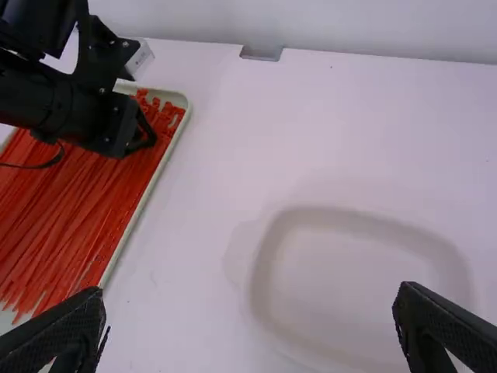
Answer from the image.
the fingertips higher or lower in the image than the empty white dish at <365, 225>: lower
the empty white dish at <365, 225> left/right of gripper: right
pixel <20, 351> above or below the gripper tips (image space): below
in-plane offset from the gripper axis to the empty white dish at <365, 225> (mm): 115 right, 93 down
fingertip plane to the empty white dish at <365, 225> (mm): 190
